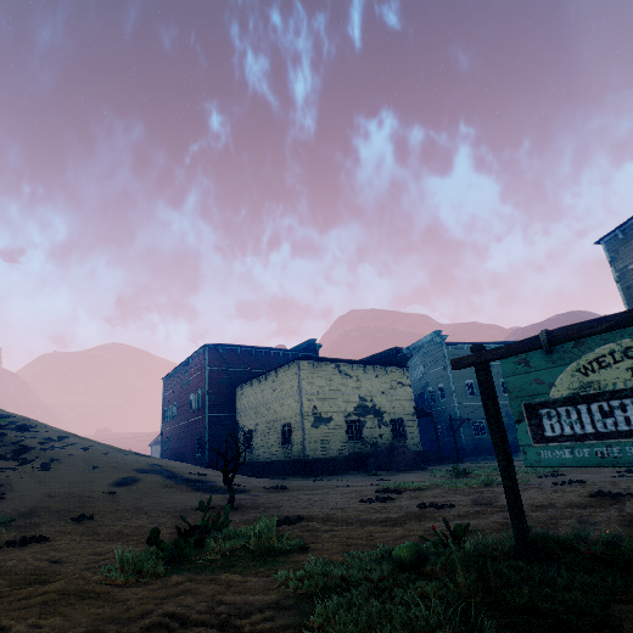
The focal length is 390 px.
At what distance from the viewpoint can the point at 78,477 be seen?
13.5 m

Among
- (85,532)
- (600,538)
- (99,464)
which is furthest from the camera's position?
(99,464)

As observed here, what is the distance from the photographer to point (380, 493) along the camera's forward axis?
37.2ft

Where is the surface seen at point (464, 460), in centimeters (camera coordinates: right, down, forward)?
(1158, 1157, 3157)

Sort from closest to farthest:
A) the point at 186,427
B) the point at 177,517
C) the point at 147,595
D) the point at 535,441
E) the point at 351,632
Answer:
the point at 351,632 → the point at 147,595 → the point at 535,441 → the point at 177,517 → the point at 186,427

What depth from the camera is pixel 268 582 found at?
385 cm

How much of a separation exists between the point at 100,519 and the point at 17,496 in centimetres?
440

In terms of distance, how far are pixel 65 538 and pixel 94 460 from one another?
10.1m

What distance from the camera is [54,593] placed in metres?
3.81

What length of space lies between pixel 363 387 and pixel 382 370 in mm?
2475

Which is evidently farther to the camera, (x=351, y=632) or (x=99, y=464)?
(x=99, y=464)

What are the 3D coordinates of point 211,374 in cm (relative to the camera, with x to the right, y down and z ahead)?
(-930, 519, 3335)

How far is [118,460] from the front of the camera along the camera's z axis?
53.7 ft

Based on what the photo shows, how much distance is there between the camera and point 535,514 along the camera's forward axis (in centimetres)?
674

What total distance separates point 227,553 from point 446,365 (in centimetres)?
3898

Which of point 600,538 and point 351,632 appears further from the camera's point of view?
point 600,538

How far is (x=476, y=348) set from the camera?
15.7 feet

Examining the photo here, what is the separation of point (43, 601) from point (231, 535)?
2773mm

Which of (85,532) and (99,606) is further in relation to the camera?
(85,532)

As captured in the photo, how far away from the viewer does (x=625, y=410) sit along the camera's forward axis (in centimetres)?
353

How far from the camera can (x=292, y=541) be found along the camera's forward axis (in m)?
5.20

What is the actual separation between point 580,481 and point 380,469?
47.2 ft

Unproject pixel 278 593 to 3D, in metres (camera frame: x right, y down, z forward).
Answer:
(-0.36, 2.53, 3.47)
